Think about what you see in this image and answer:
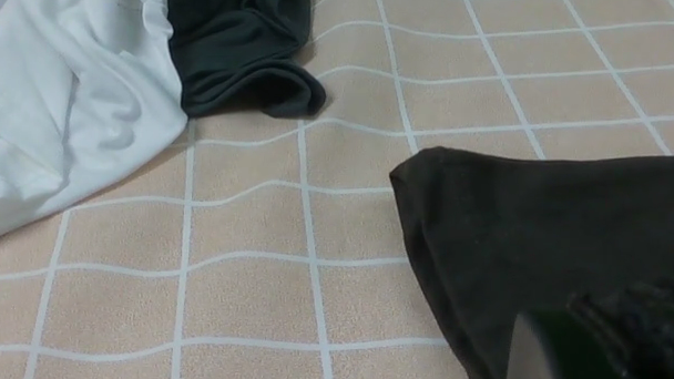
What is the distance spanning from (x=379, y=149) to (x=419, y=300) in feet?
0.301

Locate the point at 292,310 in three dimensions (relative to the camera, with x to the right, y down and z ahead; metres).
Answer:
(-0.015, 0.041, 0.343)

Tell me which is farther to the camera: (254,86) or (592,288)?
(254,86)

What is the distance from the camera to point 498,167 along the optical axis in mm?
389

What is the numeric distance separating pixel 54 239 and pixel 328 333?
114 mm

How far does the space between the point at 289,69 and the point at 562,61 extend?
0.424 feet

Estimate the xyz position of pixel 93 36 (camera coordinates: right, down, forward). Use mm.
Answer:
(-109, -69, 439)

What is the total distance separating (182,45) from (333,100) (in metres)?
0.080

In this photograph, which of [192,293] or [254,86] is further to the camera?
[254,86]

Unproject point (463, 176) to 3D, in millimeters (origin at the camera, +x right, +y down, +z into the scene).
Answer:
(47, -5, 384)

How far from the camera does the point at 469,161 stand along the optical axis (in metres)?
0.390

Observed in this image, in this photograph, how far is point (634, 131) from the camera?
0.431 m

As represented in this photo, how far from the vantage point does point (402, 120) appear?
43.8cm

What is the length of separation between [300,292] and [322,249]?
0.024m

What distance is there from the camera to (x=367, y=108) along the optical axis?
44.4 centimetres

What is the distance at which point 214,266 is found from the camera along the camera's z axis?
36.0cm

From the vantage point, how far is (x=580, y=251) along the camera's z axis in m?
0.356

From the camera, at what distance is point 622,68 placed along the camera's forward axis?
0.471 m

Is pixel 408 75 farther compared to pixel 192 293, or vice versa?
pixel 408 75

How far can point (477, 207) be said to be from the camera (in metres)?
0.373

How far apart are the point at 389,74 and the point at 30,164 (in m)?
0.170
